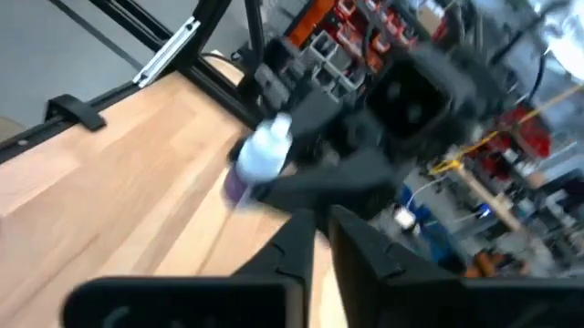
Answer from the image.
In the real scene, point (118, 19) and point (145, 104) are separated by 20.8 cm, point to point.
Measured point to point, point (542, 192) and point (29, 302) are 348.6 cm apart.
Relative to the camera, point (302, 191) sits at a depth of 12.5 cm.
